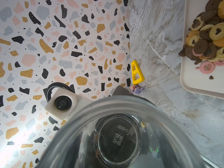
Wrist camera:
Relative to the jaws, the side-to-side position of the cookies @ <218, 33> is 21 centimetres to the right.
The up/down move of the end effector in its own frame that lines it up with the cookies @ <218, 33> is 9 centimetres up.
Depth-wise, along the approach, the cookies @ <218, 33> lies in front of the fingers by 16 centimetres.
